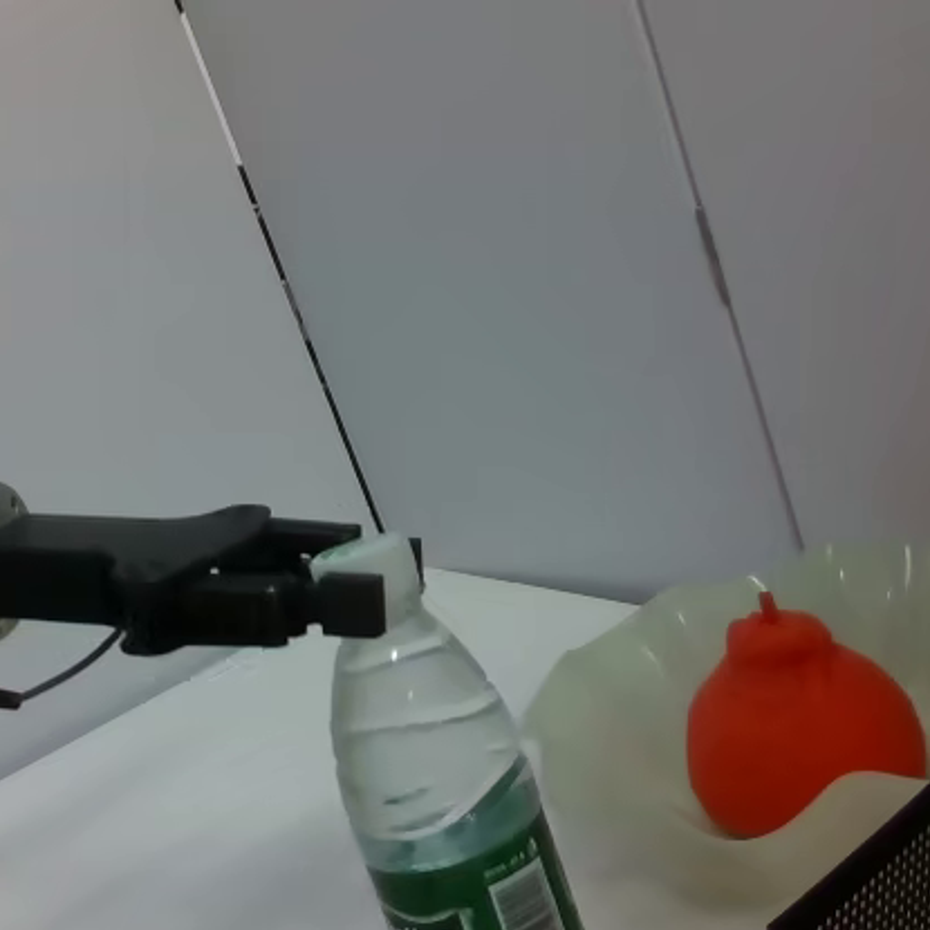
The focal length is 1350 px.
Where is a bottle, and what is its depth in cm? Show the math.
Position in the image: (435, 772)
Opposite edges: (359, 844), (536, 787)
Size in the image = sqrt((536 - 359)^2 + (844 - 787)^2) = 186 px
Actual size: about 5.8 cm
Distance from the camera = focal length * actual size / size in the image = 1350 * 5.8 / 186 = 42.1 cm
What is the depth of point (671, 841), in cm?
50.4
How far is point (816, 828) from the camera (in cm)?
44.0
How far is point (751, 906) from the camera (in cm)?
48.7
